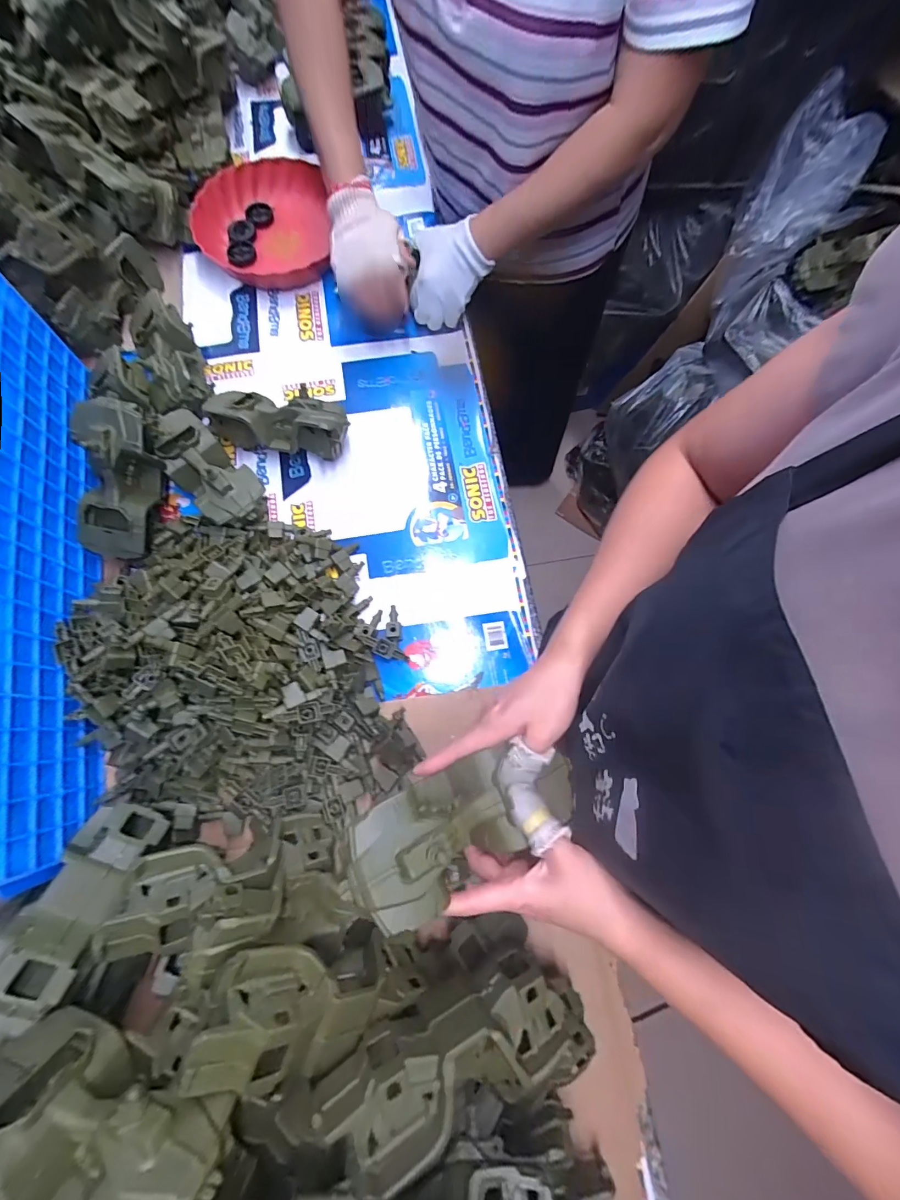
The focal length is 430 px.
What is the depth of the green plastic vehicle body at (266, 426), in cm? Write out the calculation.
Edges: (203, 412), (347, 432)
Actual span: about 19.5 cm
Apparent span = sqrt((347 - 203)^2 + (432 - 412)^2) = 145 px
Distance from the camera = focal length * actual span / apparent span = 430 * 19.5 / 145 = 57.8 cm
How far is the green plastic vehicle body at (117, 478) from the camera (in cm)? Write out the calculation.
Edges: (112, 397), (123, 562)
Actual span: about 19.3 cm
Apparent span = sqrt((123 - 112)^2 + (562 - 397)^2) = 165 px
Distance from the camera = focal length * actual span / apparent span = 430 * 19.3 / 165 = 50.3 cm
